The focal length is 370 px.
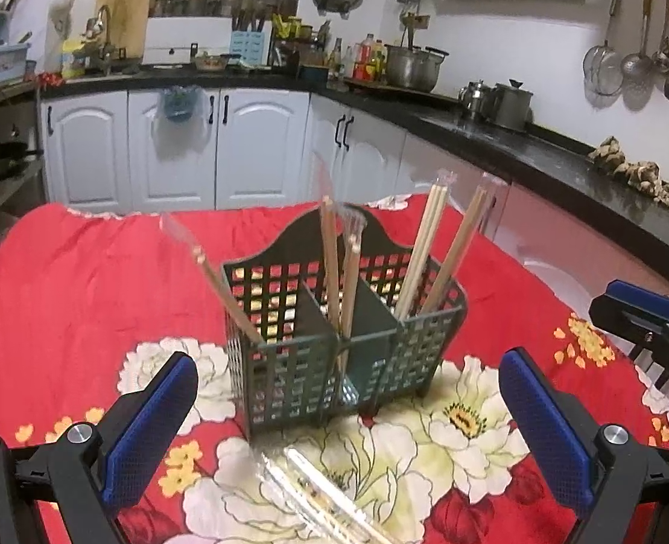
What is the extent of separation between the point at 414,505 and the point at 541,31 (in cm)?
142.2

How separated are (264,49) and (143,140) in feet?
2.96

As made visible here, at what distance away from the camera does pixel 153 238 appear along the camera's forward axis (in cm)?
49.1

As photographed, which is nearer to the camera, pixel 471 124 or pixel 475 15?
pixel 471 124

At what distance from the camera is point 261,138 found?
159.1cm

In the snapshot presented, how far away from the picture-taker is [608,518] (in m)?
0.04

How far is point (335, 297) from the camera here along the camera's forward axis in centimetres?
22.9

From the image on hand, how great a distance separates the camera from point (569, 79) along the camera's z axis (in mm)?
920

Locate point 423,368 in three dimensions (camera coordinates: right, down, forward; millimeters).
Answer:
(79, 87, 318)

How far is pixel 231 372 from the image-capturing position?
294mm

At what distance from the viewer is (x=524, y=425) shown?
0.297 ft

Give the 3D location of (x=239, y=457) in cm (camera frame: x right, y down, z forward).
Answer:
(-7.1, 14.0, 24.9)

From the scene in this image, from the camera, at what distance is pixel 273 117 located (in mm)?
1555

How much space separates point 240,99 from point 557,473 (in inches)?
65.69

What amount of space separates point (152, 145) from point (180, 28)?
798 mm

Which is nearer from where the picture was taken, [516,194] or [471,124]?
[516,194]

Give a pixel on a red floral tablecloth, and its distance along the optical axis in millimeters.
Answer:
(60, 306), 334 millimeters

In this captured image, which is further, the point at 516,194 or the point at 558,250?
the point at 516,194
